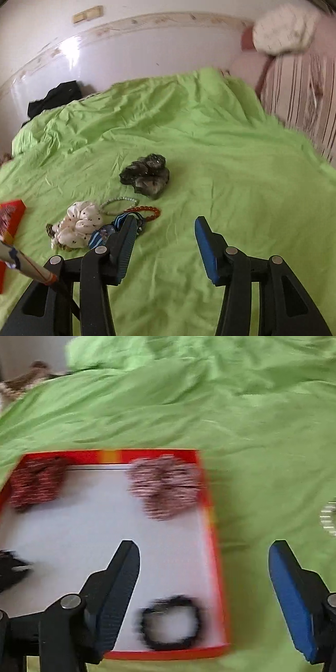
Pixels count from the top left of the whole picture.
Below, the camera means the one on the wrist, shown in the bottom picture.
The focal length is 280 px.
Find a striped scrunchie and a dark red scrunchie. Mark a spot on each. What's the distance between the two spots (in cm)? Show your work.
Striped scrunchie: at (167, 486), depth ≈ 31.1 cm
Dark red scrunchie: at (38, 482), depth ≈ 30.5 cm
Difference in the image plane ≈ 16.7 cm
Depth difference = 31.1 - 30.5 = 0.6 cm
Total distance = sqrt(difference in the image plane^2 + depth difference^2) = sqrt(16.7^2 + 0.6^2) = 16.7 cm
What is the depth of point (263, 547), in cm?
28.5
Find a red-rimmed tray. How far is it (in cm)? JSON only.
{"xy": [210, 530], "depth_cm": 28.0}
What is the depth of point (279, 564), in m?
0.10
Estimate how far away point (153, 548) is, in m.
0.28
